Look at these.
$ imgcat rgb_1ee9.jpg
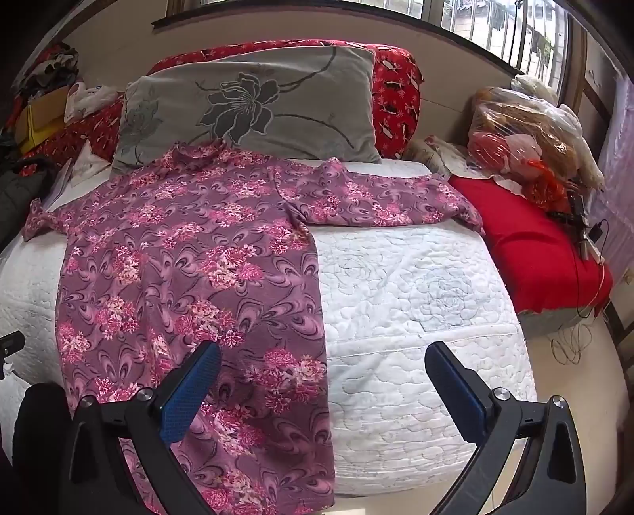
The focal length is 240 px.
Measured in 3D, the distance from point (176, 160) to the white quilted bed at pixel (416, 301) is 18.7 inches.
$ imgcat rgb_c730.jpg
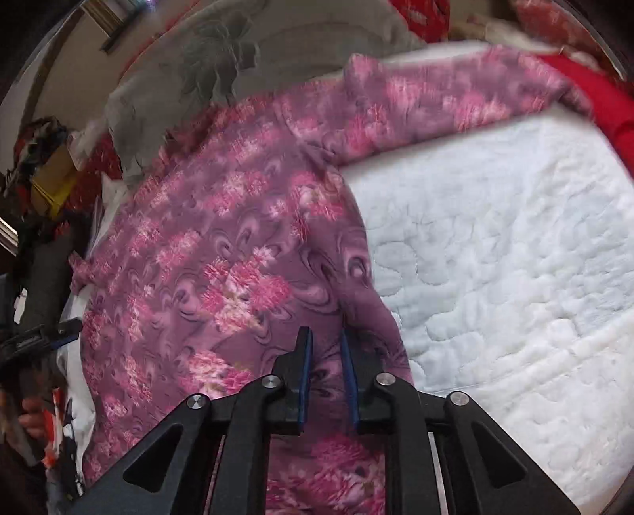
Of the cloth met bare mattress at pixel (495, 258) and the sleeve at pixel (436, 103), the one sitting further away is the sleeve.
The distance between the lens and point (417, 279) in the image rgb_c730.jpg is 4.7 inches.
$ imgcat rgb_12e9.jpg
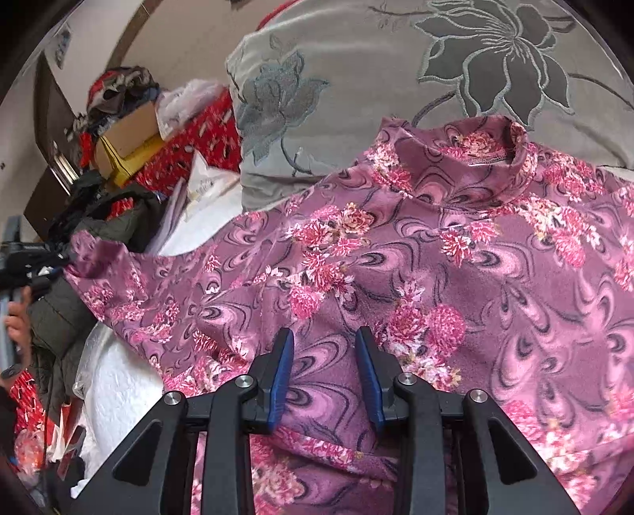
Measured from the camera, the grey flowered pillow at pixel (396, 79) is 6.6 inches away.
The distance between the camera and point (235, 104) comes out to 10.6 inches.
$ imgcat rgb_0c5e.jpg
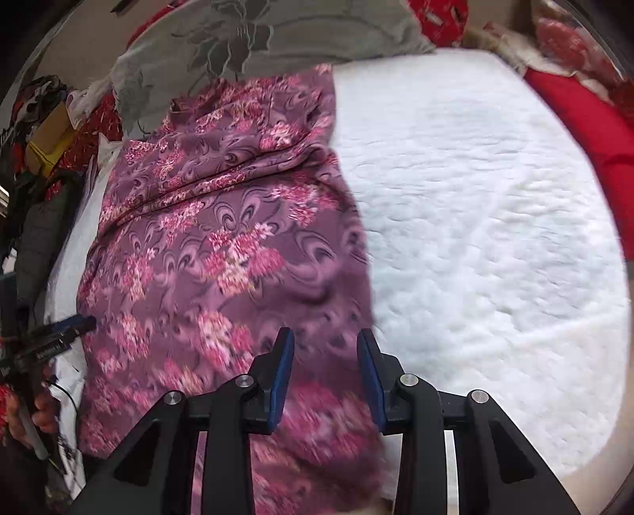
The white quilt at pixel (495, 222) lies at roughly 5.7 inches from the camera.
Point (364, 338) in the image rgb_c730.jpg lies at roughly 4.1 inches from the camera.
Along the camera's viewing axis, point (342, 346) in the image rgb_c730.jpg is 4.2 inches out.
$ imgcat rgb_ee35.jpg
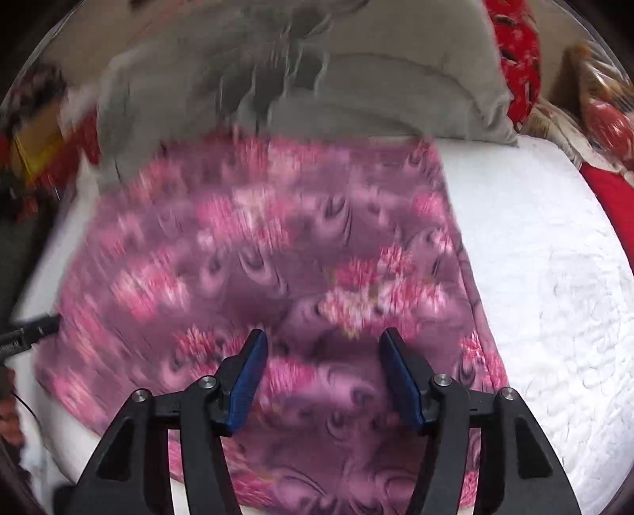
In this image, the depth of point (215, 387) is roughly 2.8 inches.
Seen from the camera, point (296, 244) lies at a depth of 5.5 inches.
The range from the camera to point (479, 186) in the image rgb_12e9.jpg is 5.0 inches.
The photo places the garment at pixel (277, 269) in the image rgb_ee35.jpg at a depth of 5.2 inches.
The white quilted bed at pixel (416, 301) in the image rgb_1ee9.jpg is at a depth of 9.9 inches.
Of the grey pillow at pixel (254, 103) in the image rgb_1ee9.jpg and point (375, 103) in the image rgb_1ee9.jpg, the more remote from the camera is point (375, 103) in the image rgb_1ee9.jpg.
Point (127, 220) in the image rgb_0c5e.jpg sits 9.5 inches from the camera.
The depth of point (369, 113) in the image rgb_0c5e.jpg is 8.4 inches.
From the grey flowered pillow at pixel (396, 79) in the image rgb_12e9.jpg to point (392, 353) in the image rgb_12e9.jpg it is 9.0 inches.
